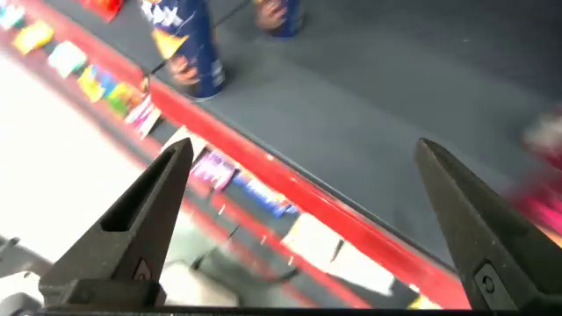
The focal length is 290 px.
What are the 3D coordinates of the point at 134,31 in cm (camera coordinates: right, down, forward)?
(-24.2, -21.5, 48.2)

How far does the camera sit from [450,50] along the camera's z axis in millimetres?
423

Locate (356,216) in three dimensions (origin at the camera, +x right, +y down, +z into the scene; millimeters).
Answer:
(81, 60, 306)

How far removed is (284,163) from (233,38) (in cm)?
24.9

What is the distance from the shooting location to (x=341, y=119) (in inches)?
14.54

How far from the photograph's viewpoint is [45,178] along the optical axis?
1187 mm

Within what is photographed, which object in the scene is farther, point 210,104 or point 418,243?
point 210,104

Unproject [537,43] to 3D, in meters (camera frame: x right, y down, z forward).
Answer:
(0.361, -0.163, 0.404)

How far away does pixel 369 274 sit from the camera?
0.651 metres

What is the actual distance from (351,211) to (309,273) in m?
0.440

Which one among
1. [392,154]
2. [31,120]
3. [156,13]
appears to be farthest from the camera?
[31,120]

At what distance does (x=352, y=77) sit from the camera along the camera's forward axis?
40.7 cm

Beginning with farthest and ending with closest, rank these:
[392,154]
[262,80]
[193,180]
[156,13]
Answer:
[193,180] → [262,80] → [392,154] → [156,13]

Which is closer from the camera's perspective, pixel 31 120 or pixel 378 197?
pixel 378 197

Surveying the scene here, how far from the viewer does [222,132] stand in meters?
0.373

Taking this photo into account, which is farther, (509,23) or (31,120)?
(31,120)

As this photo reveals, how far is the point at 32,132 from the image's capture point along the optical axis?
121.8 centimetres

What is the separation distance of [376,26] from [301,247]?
1.621ft

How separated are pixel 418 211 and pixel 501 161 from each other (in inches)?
5.08

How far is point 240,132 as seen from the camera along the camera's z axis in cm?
36.4

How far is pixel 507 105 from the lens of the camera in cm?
38.0

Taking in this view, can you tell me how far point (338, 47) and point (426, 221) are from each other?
0.912 feet

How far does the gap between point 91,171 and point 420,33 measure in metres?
1.290
